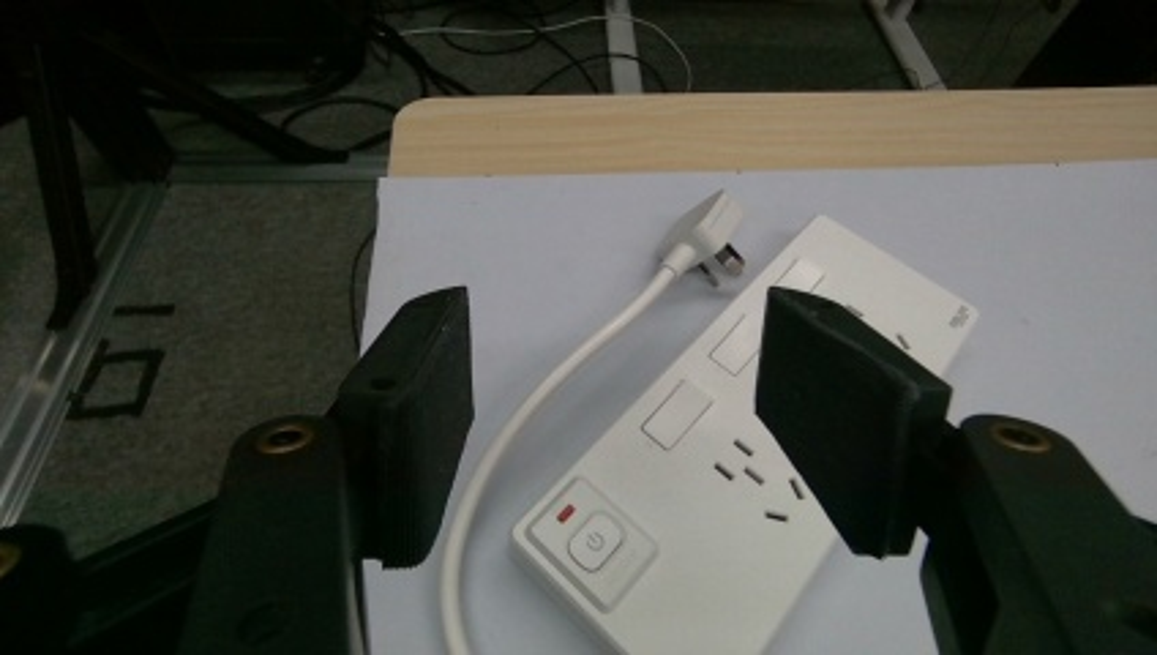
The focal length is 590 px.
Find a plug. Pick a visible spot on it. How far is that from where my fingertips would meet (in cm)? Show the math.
Where the fingertips would meet: at (631, 338), depth ≈ 11.2 cm
Plug: at (697, 244), depth ≈ 26.8 cm
Forward = object depth - fingertip depth = 26.8 - 11.2 = 15.6 cm
Right of the fingertips ≈ 4.4 cm
Down from the fingertips ≈ -4.0 cm
Straight-line distance = sqrt(forward^2 + right^2 + down^2) = sqrt(15.6^2 + 4.4^2 + (-4.0)^2) = 16.7 cm
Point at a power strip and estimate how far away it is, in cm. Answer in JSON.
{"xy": [678, 536], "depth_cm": 20.4}
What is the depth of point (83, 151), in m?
1.190
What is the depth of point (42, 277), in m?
1.029
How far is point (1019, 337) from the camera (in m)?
0.285
